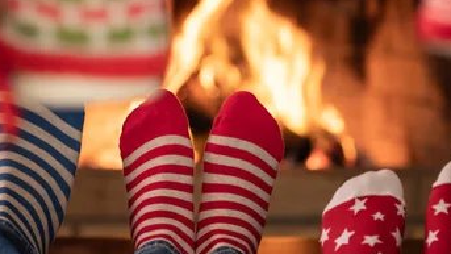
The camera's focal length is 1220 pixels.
How far does the camera sit from the blue and white striped sock @ <29, 169>?
Answer:
approximately 134 cm
In three-dimensional space, how far apart are the striped sock @ <238, 177> and the blue and white striped sock @ <29, 169>?
Answer:
approximately 23 cm
Depth reading at the striped sock @ <238, 177>?
Answer:
approximately 140 cm
